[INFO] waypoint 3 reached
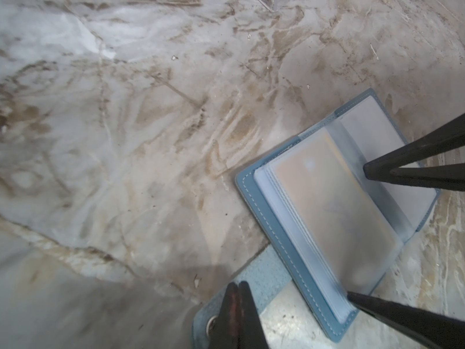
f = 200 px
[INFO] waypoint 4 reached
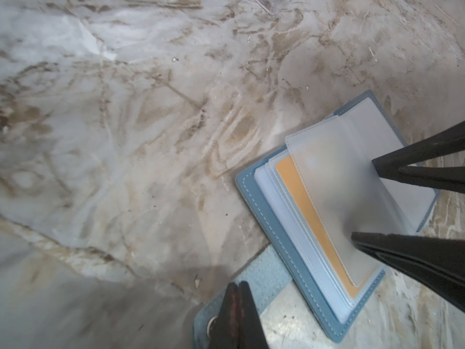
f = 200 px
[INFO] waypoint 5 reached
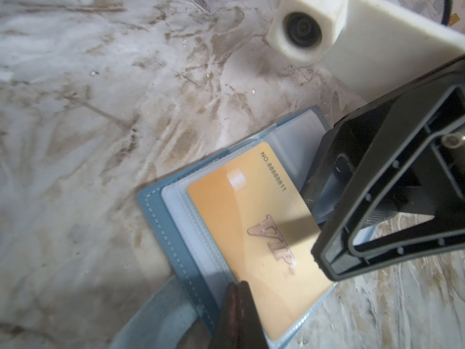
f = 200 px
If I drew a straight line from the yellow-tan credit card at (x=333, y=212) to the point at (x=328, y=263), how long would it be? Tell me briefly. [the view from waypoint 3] That's roughly 1.1 inches.
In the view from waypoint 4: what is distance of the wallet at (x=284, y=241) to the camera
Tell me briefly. It's about 4.3 inches away.
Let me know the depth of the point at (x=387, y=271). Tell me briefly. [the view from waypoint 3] Roughly 5.1 inches.
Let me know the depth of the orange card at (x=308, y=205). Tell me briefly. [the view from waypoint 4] Depth: 4.7 inches.
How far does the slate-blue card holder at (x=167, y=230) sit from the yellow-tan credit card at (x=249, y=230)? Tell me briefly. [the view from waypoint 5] Around 1.6 inches.
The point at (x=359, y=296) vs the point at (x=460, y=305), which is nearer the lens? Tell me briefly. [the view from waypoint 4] It's the point at (x=460, y=305).
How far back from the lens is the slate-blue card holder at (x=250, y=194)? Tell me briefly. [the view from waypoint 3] It's about 4.4 inches away.
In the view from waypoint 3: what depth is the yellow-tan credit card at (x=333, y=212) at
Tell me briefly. Around 4.8 inches.
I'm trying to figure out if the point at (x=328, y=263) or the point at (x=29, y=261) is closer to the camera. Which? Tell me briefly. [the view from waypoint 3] It's the point at (x=29, y=261).
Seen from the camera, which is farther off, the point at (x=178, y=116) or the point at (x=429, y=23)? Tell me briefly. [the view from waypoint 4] My answer is the point at (x=429, y=23).
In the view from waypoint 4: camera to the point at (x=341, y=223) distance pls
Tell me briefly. About 4.8 inches.
